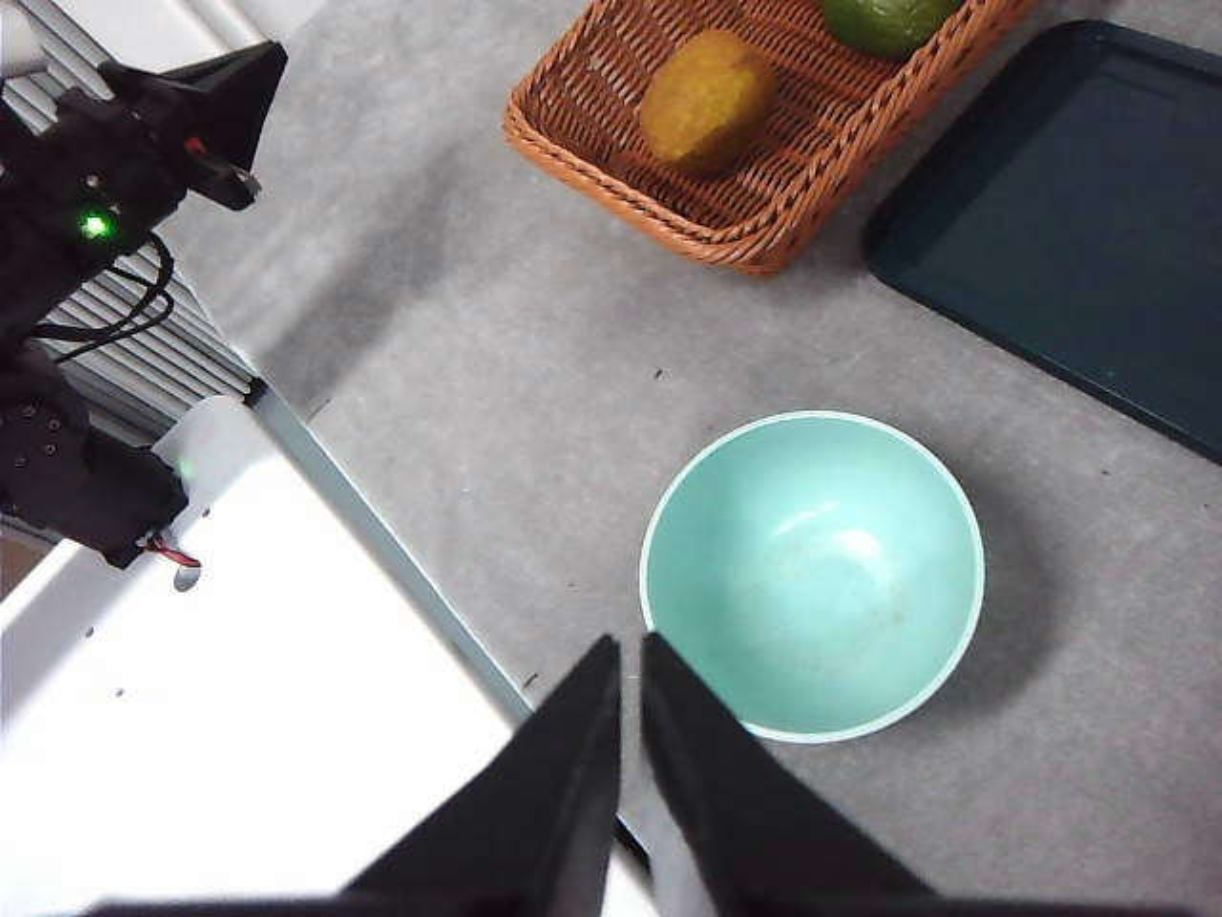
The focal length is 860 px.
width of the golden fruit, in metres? Roughly 0.060 meters
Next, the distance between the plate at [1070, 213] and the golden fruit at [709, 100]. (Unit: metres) Roughly 0.172 meters
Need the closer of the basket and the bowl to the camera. The bowl
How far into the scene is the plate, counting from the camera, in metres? Roughly 0.378 meters
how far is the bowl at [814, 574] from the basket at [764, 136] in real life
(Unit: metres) Roughly 0.238 meters
